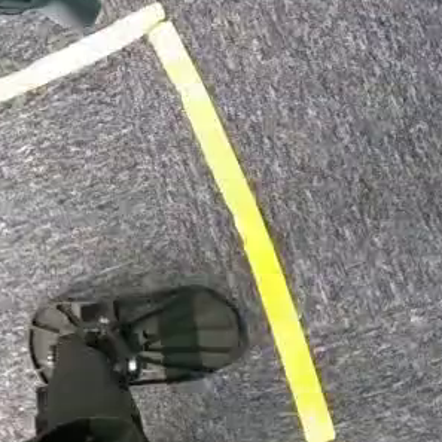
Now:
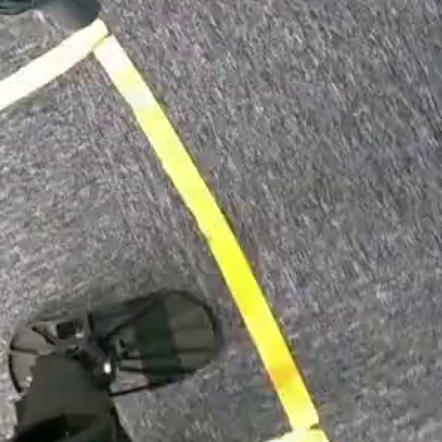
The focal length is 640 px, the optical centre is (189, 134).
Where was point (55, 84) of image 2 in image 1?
[105, 63]
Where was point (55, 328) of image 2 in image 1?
[80, 309]
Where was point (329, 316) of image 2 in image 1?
[359, 334]
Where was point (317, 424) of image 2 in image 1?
[333, 441]
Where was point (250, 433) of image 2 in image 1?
[263, 440]
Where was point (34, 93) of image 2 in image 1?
[83, 70]
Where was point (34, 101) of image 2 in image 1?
[82, 79]
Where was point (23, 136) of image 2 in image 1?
[67, 112]
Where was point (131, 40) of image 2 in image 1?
[188, 28]
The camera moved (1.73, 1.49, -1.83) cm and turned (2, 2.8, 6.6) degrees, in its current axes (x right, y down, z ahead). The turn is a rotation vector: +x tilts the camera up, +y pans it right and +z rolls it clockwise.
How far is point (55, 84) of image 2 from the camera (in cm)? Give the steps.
In image 1: (105, 63)
Lens distortion: small
Without the rotation = (105, 63) rotated by (-2, -2.8, -6.6) degrees = (67, 97)
Disparity in y = 97 - 84 = 13 px
Pixels from centre = 97 - 134 = -37 px
Depth = (focal length * move down - pixels from centre * move ahead) / disparity = (640 * 1.49 - (-37) * (-1.83)) / 13 = (953.6 - 67.71) / 13 = 885.89 / 13 = 68.1 cm
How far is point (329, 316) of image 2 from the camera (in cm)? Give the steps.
In image 1: (359, 334)
Lens distortion: small
Without the rotation = (359, 334) rotated by (-2, -2.8, -6.6) degrees = (351, 337)
Disparity in x = 351 - 329 = 22 px
Pixels from centre = 351 - 189 = 162 px
Depth = (focal length * move right - pixels from centre * move ahead) / disparity = (640 * 1.73 - 162 * (-1.83)) / 22 = (1107.2 - (-296.46)) / 22 = 1403.66 / 22 = 63.8 cm
